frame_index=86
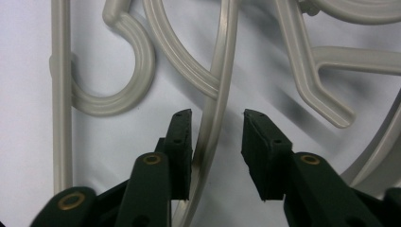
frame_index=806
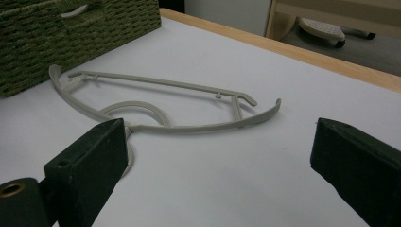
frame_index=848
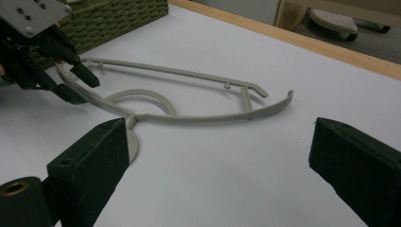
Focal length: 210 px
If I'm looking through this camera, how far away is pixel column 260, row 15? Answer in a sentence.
It's roughly 144.1 cm from the lens.
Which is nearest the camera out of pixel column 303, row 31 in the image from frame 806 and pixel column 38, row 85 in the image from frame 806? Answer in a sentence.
The nearer one is pixel column 38, row 85 in the image from frame 806.
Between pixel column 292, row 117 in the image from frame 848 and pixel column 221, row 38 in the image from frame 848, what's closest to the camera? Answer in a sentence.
Pixel column 292, row 117 in the image from frame 848 is nearer.
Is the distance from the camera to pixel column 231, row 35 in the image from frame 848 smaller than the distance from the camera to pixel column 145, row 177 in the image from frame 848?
Nope
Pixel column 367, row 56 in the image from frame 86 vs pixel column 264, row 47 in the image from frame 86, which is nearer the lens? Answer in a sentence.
The closer one is pixel column 367, row 56 in the image from frame 86.
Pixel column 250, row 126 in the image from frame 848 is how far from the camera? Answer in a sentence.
The depth is 27.7 cm.
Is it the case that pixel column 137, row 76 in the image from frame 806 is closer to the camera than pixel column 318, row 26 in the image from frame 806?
Yep
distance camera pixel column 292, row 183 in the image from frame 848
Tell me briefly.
Somewhere near 22.2 cm.
